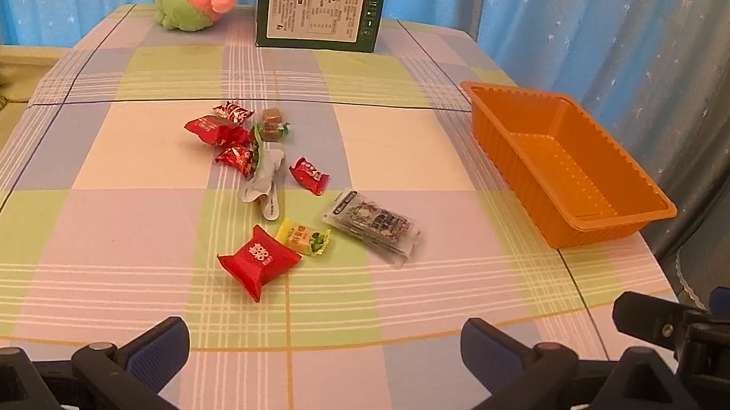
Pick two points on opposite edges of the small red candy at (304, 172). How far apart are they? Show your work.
True size: about 4.0 cm
Edges: (293, 164), (324, 188)
Size in the image = sqrt((324 - 293)^2 + (188 - 164)^2) = 39 px
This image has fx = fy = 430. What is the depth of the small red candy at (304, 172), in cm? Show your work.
Distance from the camera = focal length * true size / size in the image = 430 * 4.0 / 39 = 44.1 cm
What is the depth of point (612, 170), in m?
0.49
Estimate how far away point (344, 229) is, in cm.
38.5
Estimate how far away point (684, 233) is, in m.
1.09
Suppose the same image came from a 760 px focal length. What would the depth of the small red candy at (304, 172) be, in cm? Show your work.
Distance from the camera = focal length * true size / size in the image = 760 * 4.0 / 39 = 77.9 cm
